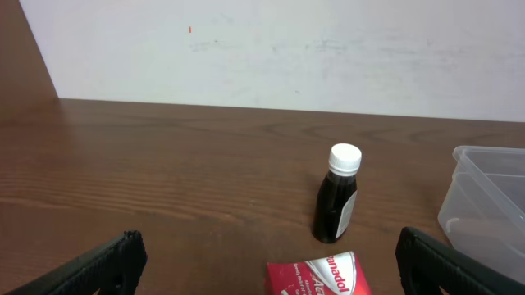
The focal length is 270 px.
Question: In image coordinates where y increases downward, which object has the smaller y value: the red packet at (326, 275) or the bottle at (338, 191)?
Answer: the bottle

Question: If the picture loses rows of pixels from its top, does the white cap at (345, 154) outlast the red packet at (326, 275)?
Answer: no

